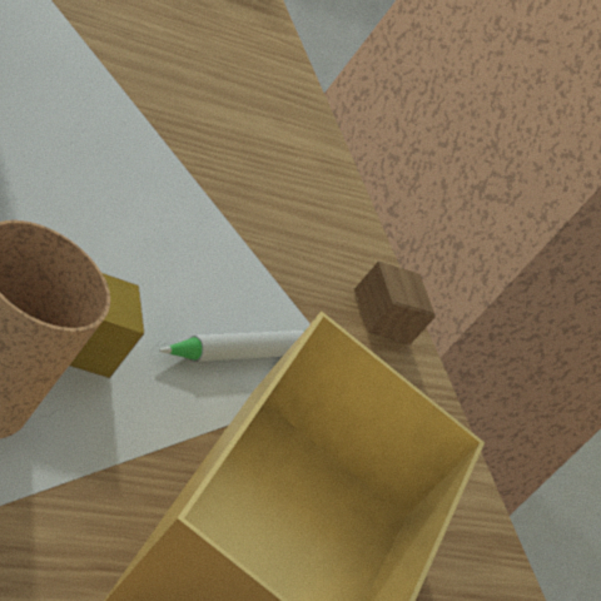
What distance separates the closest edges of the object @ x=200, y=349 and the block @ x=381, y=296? 5.1 centimeters
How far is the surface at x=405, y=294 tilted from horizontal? 0°
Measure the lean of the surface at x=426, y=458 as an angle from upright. 0°
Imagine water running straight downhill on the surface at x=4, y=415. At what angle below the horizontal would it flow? 90°
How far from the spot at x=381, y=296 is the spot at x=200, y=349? 14.0 centimeters
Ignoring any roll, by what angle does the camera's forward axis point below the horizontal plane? 32°
